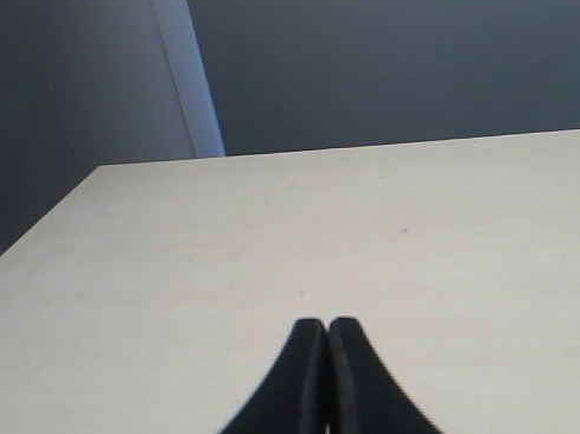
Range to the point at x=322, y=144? 40.2 in
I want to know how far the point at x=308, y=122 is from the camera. 39.5 in
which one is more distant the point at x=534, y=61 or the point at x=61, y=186 The point at x=61, y=186
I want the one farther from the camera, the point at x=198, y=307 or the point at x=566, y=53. The point at x=566, y=53
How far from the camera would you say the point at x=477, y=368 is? 14.6 in
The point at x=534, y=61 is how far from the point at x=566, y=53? 1.8 in
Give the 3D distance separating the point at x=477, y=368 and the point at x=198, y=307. 8.8 in
